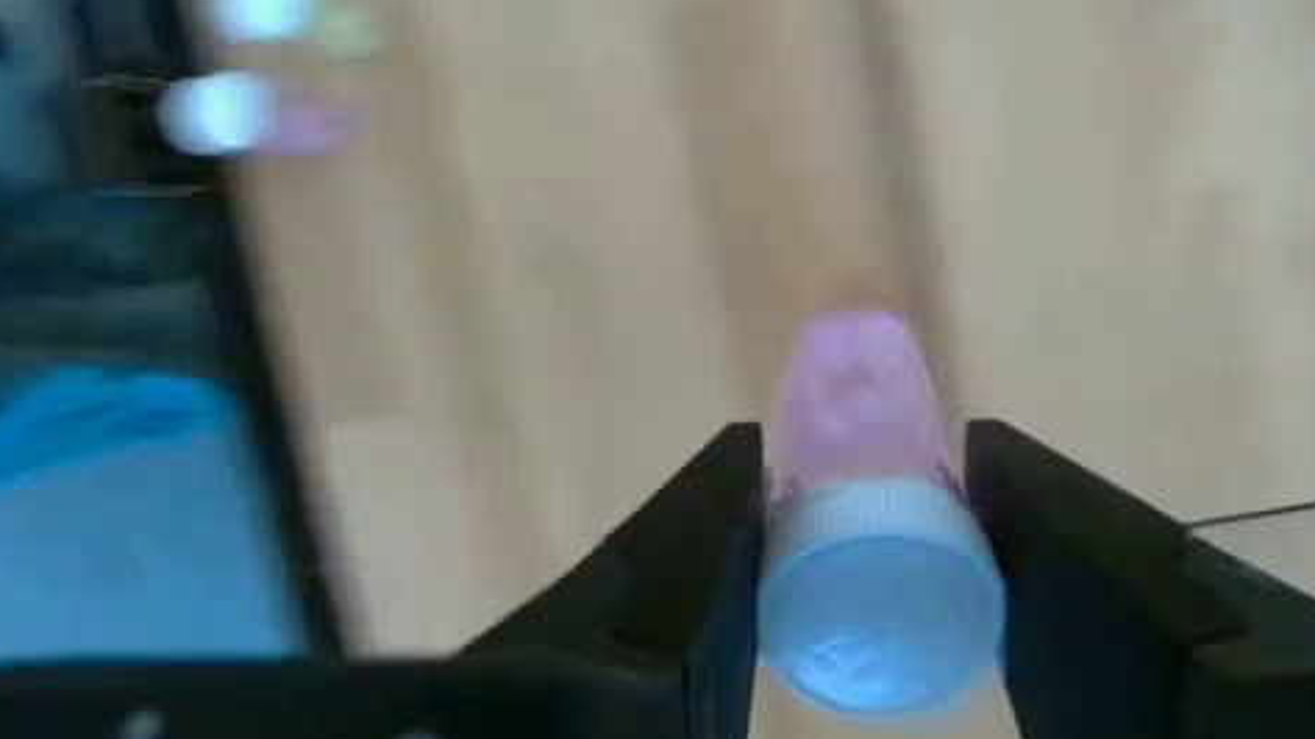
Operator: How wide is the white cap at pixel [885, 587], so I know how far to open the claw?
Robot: ~0.9in.
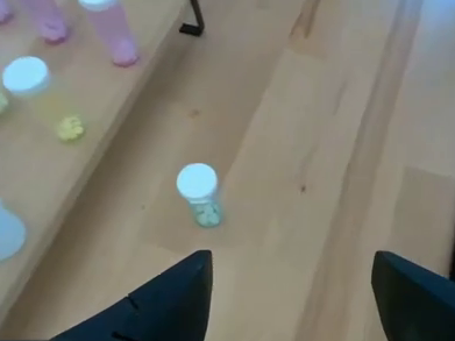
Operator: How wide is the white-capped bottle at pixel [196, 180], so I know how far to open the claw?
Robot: ~0.8in.
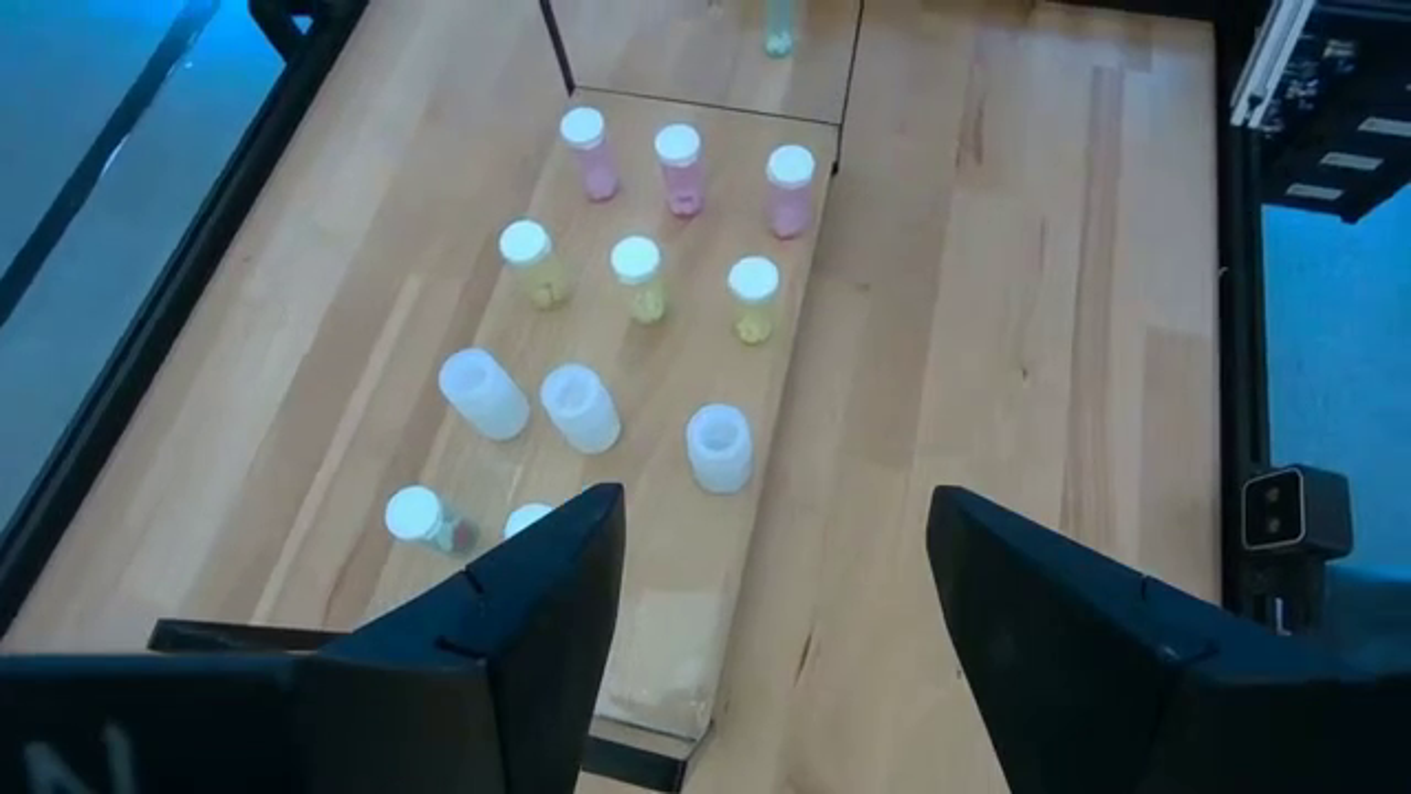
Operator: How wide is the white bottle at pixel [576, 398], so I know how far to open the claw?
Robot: ~1.2in.
